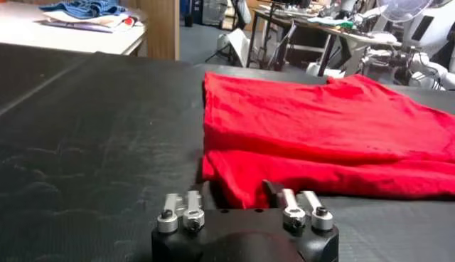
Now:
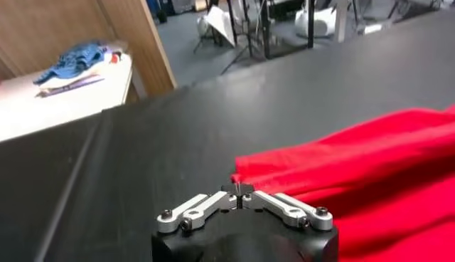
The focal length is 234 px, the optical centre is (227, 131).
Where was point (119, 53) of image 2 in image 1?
[136, 19]
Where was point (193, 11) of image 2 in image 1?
[219, 27]
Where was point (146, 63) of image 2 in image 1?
[157, 41]
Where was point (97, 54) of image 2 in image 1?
[114, 8]
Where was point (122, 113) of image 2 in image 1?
[115, 60]
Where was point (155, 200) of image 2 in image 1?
[113, 131]
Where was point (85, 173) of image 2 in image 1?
[52, 90]
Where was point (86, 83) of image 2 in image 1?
[91, 29]
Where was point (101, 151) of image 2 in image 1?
[78, 79]
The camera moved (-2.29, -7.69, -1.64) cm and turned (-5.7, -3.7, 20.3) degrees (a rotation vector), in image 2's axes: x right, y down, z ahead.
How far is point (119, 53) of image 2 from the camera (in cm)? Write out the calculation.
Match in image 1: (136, 19)
Lens distortion: small
Corrected for the turn = (136, 19) rotated by (5.7, 3.7, -20.3) degrees = (111, 31)
Shift in y = 31 - 53 = -22 px
Pixels from centre = 31 - 131 = -100 px
Depth = (focal length · move down - pixels from centre · move ahead) / shift = (234 · (-7.69) - (-100) · (-1.64)) / (-22) = (-1799.46 - 164) / (-22) = -1963.46 / (-22) = 89.2 cm
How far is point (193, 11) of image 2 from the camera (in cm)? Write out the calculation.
Match in image 1: (219, 27)
Lens distortion: small
Corrected for the turn = (219, 27) rotated by (5.7, 3.7, -20.3) degrees = (192, 6)
Shift in y = 6 - 11 = -5 px, too small to triangulate
Depth by eye ≈ 544.6 cm
